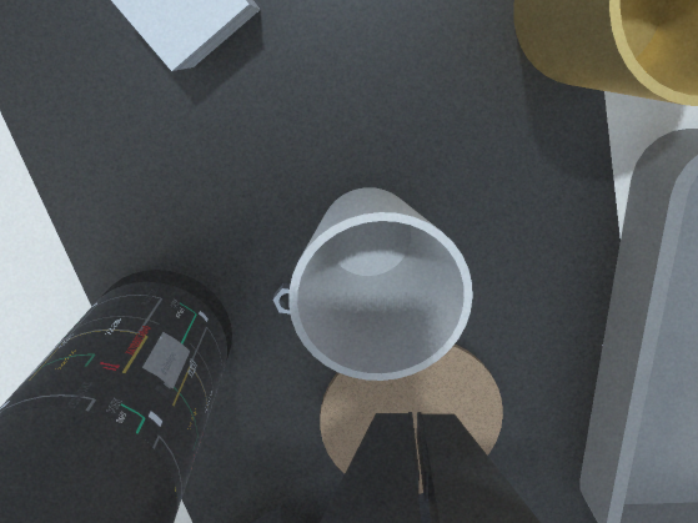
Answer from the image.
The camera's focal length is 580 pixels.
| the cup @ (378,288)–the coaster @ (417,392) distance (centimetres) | 7.0 |
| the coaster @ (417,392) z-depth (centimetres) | 30.3 |
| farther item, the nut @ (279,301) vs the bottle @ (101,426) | nut |
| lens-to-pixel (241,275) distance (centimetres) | 28.1 |
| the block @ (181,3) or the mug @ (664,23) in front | block |
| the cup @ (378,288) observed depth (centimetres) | 26.8 |
